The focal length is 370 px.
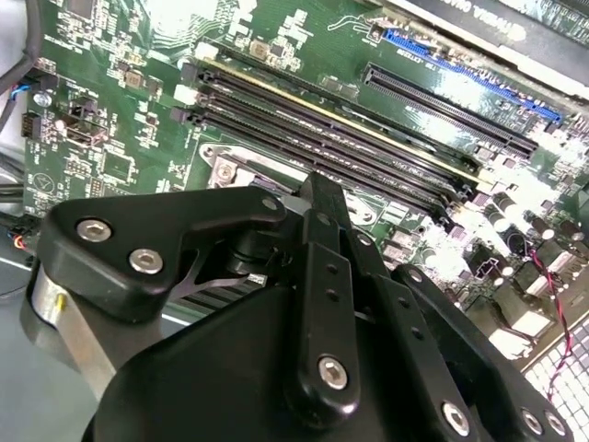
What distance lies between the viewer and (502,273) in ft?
0.68

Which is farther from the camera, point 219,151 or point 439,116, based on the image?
point 219,151

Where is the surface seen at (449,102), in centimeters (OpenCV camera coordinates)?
(7.3, -5.4, 16.8)

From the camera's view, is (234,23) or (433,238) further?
(433,238)

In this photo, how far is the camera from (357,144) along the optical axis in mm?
185

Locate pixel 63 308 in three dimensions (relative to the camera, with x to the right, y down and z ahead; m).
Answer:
(-0.047, 0.018, 0.073)

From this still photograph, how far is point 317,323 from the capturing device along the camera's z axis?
7.4cm

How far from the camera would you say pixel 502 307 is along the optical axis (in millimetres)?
215

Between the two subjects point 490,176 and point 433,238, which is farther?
point 433,238

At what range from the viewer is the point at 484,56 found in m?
0.10

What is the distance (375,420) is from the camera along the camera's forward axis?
2.66 inches

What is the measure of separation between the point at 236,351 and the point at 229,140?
0.14m

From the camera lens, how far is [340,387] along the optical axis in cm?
6.2

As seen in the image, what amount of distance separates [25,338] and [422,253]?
231mm

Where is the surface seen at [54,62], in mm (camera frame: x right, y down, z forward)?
(-118, -77, 178)

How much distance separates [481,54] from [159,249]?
0.10 metres

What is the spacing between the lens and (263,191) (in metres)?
0.12

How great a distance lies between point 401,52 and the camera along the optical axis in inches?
6.50

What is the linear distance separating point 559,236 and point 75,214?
0.23 meters

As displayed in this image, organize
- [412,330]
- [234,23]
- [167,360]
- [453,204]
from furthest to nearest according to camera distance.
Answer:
[453,204] → [234,23] → [412,330] → [167,360]

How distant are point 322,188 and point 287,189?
0.165ft

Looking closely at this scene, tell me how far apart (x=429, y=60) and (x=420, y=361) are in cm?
14.1

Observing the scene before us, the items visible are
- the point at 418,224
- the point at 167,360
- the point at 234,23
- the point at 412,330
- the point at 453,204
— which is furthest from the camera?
the point at 418,224
